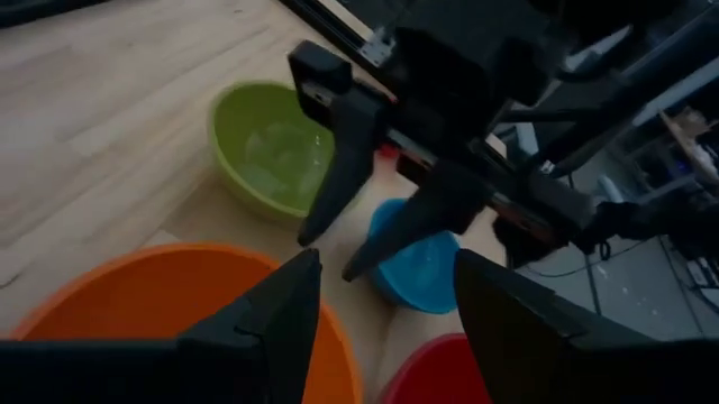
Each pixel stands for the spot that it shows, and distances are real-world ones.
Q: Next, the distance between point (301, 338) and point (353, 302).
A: Approximately 369 mm.
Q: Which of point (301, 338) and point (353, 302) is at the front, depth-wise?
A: Point (301, 338).
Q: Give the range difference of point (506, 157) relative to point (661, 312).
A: Approximately -1963 mm.
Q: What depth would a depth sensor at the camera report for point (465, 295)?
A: Approximately 98 mm.
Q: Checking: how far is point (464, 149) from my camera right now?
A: Approximately 195 mm.
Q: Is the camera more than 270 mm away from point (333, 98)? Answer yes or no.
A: No.
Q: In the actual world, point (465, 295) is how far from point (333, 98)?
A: Approximately 144 mm.
